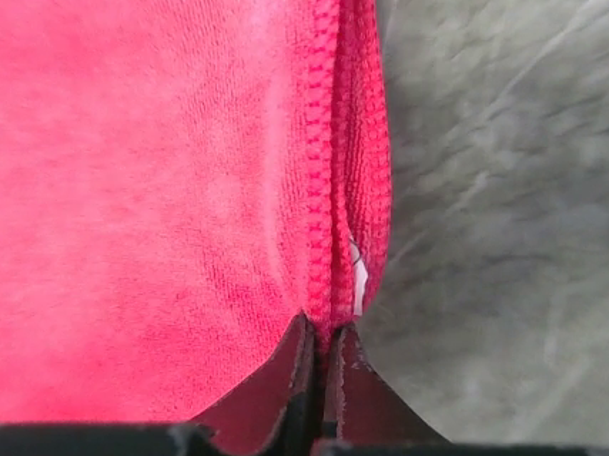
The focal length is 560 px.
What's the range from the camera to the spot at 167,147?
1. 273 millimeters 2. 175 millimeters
2.
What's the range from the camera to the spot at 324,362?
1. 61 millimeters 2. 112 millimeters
2.
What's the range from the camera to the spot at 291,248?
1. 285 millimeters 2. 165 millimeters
2.
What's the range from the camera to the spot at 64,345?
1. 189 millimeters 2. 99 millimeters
1.
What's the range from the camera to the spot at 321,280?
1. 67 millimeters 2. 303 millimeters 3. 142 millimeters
3.
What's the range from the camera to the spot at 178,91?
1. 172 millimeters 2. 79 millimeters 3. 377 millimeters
1.
